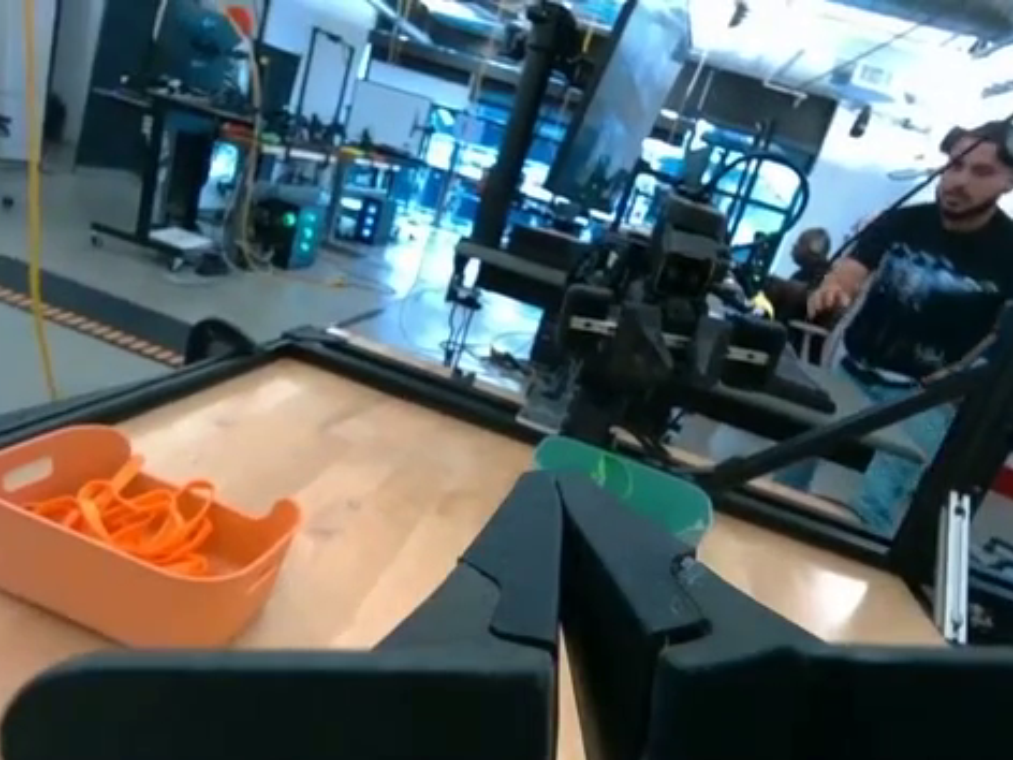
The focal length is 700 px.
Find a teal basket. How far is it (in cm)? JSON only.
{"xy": [659, 494], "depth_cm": 63.1}
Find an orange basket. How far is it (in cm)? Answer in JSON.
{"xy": [153, 608], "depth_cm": 32.7}
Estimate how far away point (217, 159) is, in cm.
440.3
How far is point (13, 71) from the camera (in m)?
4.286
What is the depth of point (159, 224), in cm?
430.4
